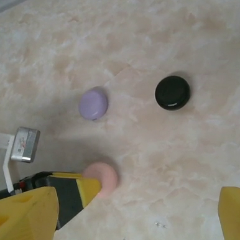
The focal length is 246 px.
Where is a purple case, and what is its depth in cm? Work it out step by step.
Location: (94, 104)
Endpoints: (88, 90), (98, 119)
Apparent size = √((98 - 88)² + (119 - 90)²) = 31 px
Real size ≈ 5.0 cm
Distance = focal length × real size / apparent size = 246 × 5.0 / 31 = 39.7 cm
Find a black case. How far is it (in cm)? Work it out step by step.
Location: (173, 92)
Endpoints: (159, 105), (185, 80)
Apparent size = √((185 - 159)² + (105 - 80)²) = 36 px
Real size ≈ 4.9 cm
Distance = focal length × real size / apparent size = 246 × 4.9 / 36 = 33.5 cm
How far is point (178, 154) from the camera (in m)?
0.323
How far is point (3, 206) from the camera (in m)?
0.074
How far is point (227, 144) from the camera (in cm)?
30.0
